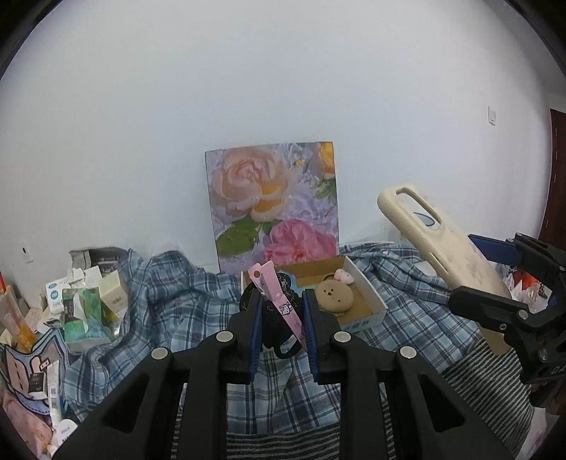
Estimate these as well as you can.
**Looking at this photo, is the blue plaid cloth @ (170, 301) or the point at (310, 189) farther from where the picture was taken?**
The point at (310, 189)

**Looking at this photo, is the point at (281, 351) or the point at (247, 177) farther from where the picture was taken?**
The point at (247, 177)

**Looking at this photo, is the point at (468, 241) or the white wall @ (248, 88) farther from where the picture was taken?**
The white wall @ (248, 88)

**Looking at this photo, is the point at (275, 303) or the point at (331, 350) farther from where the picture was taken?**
The point at (275, 303)

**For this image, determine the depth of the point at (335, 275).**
17.9 inches

